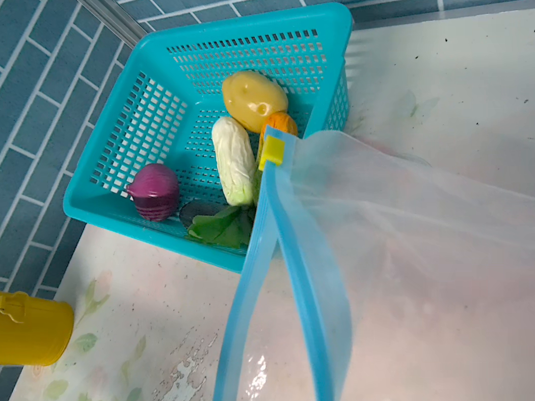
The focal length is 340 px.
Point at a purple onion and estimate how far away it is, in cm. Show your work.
Pixel: (154, 188)
Edge pixels: (134, 203), (177, 180)
Size in the image = √((177 - 134)² + (203 - 180)²) = 49 px
True size ≈ 6.3 cm
Depth = focal length · true size / size in the image = 340 · 6.3 / 49 = 43.7 cm
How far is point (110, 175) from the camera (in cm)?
48.6
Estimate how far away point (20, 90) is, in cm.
54.1
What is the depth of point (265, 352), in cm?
37.3
